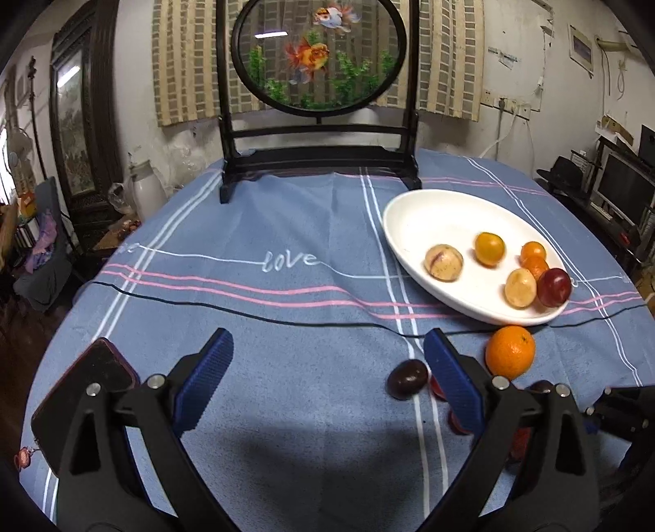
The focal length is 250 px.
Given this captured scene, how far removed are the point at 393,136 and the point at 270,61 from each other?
0.803 m

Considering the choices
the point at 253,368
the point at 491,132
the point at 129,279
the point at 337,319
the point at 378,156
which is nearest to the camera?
the point at 253,368

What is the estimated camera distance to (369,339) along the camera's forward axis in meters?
0.189

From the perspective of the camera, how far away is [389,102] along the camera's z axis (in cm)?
82.7

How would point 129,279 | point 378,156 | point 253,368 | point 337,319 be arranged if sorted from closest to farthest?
point 253,368
point 337,319
point 129,279
point 378,156

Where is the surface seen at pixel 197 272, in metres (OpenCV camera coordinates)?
(-0.142, 0.014, 0.250)

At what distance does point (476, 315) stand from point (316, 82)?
0.414 m

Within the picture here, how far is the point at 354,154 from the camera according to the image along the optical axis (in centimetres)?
43.7

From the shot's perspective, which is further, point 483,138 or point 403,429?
point 483,138

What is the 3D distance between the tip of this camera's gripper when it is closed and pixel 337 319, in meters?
0.076

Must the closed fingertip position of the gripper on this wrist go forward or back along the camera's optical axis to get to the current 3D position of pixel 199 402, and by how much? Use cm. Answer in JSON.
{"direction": "back", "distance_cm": 5.9}

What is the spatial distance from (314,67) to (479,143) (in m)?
1.001

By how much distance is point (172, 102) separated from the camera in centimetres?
82.2

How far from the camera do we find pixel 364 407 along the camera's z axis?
15.1cm

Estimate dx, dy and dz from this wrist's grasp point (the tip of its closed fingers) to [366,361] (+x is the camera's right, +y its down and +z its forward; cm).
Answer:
(3.0, 4.4, 5.0)

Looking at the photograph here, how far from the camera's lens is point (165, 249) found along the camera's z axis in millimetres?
276

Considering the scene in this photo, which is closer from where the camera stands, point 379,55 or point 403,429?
point 403,429

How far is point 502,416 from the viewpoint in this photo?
4.9 cm

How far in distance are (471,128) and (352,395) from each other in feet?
4.028

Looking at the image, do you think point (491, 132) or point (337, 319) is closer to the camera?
point (337, 319)

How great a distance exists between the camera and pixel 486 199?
15.28 inches

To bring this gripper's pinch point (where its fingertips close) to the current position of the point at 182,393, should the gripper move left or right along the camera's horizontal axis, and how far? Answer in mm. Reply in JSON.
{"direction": "left", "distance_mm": 46}

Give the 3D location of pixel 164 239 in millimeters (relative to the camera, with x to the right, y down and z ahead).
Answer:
(-222, -28, 292)

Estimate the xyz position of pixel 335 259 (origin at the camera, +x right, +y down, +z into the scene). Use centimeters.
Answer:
(0.8, 0.0, 27.5)

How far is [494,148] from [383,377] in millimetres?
1262

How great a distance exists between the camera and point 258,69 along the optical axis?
0.327 meters

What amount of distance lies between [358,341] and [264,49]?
1.482 feet
